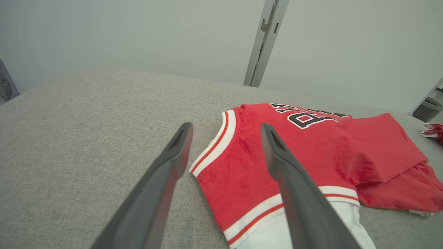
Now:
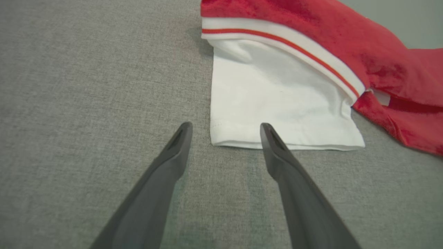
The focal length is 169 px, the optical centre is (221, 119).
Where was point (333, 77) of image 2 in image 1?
hidden
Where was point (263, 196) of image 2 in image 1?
out of view
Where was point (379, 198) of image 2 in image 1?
out of view
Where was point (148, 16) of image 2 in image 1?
[157, 127]
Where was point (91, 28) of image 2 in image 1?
[117, 142]
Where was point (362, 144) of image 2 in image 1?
hidden
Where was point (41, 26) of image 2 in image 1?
[81, 143]
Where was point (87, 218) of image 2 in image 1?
out of view
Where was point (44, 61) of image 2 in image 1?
[84, 172]
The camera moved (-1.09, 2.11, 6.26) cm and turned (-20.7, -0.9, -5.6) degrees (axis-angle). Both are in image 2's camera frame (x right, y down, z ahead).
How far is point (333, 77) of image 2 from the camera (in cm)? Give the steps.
Match in image 1: hidden, so can't triangulate
Depth ≈ 14.1 cm
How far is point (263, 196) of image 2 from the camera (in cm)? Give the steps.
Match in image 1: out of view, so can't triangulate
Depth ≈ 11.3 cm
